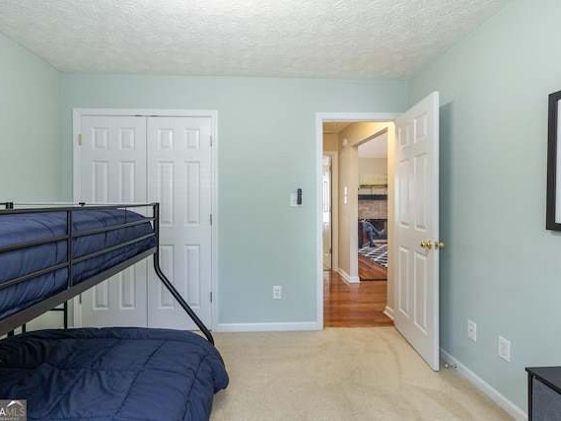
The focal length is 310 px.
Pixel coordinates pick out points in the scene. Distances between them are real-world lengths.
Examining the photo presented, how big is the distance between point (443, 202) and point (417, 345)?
1135 millimetres

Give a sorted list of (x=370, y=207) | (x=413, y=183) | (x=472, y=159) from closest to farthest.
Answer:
(x=472, y=159) < (x=413, y=183) < (x=370, y=207)

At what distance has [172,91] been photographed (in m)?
2.83

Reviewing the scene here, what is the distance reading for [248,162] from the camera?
288 cm

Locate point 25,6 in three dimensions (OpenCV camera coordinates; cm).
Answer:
(-149, -119, 183)

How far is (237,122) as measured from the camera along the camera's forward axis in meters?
2.87

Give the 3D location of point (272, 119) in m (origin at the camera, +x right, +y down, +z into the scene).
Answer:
(-0.07, -0.84, 2.89)

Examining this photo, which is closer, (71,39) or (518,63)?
(518,63)

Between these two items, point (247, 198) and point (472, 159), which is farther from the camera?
point (247, 198)

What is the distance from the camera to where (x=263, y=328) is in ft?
9.53

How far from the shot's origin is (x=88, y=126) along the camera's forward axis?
2818 mm

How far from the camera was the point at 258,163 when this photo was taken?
2.89 m

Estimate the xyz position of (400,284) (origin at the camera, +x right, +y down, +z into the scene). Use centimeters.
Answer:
(108, 66, 282)

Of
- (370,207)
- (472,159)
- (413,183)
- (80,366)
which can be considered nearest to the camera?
(80,366)

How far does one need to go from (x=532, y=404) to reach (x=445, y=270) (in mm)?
1210

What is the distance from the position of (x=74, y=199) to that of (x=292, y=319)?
226 centimetres

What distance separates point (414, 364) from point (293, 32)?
2.49 m

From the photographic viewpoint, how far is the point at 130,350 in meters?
1.62

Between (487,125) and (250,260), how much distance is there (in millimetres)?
2083

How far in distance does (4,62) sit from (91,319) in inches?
84.8

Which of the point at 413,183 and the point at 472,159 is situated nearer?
the point at 472,159

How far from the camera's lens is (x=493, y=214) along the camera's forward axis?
1909mm

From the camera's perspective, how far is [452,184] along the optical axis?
2309 mm
